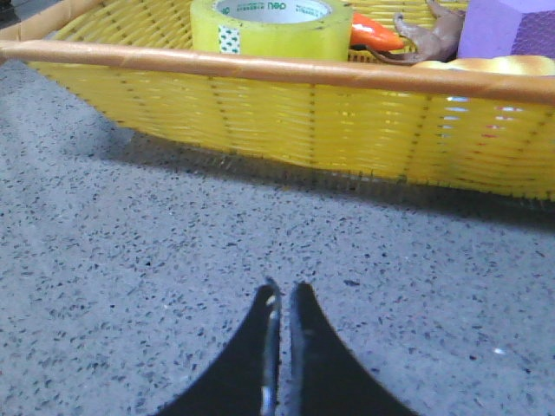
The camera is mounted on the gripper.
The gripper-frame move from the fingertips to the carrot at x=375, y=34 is 7.8 cm to the right, 7.4 cm up and 26.3 cm forward.
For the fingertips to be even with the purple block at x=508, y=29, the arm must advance 19.6 cm.
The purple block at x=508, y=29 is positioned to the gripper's right.
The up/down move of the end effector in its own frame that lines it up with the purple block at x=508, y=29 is 7.7 cm up.
